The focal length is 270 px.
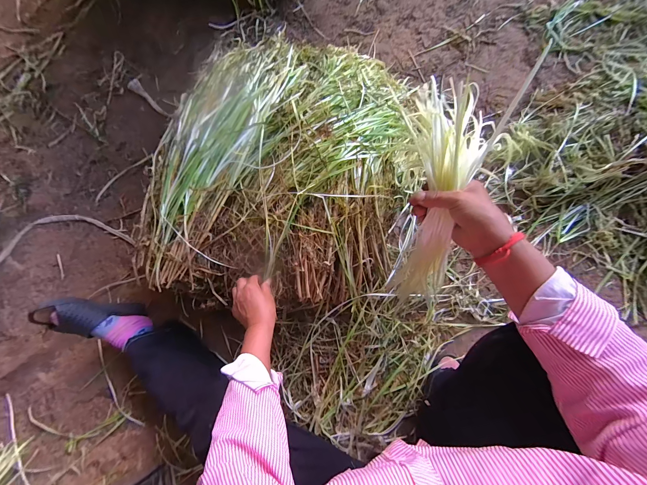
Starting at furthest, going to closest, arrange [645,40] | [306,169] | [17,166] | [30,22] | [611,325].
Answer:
[30,22]
[17,166]
[645,40]
[306,169]
[611,325]

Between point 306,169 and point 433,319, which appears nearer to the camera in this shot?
point 306,169

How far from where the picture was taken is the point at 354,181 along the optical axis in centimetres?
57.7

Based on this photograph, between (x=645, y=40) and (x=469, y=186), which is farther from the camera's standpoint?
(x=645, y=40)

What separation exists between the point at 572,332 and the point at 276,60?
2.452 ft

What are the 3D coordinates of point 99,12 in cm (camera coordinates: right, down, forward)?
(-81.2, -83.2, 98.6)

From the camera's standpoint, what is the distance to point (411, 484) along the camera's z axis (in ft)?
0.818

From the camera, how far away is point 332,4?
2.970ft

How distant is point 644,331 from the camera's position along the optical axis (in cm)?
60.2

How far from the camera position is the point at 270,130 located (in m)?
0.576

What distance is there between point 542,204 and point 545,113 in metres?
0.254

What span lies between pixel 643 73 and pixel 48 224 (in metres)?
1.713

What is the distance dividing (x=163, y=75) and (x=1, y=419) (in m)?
1.114

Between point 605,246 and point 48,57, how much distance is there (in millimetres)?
1811

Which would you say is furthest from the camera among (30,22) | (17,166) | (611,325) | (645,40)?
(30,22)

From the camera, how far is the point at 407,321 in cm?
66.7

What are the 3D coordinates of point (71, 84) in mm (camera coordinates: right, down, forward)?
(-873, -548, 941)

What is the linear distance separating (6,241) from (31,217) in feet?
0.337

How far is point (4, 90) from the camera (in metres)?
0.946

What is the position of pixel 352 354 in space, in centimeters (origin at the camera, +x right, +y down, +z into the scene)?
(6.8, 25.8, 62.6)

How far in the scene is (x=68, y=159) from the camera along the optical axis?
0.882m

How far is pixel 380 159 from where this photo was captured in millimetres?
591

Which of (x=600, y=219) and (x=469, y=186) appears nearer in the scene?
(x=469, y=186)
